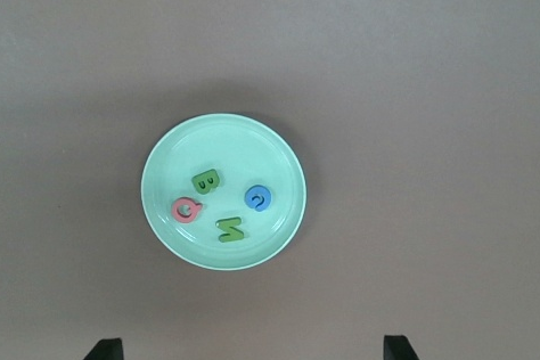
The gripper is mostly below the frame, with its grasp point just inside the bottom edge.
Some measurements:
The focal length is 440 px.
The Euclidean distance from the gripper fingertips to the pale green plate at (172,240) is sixteen inches.
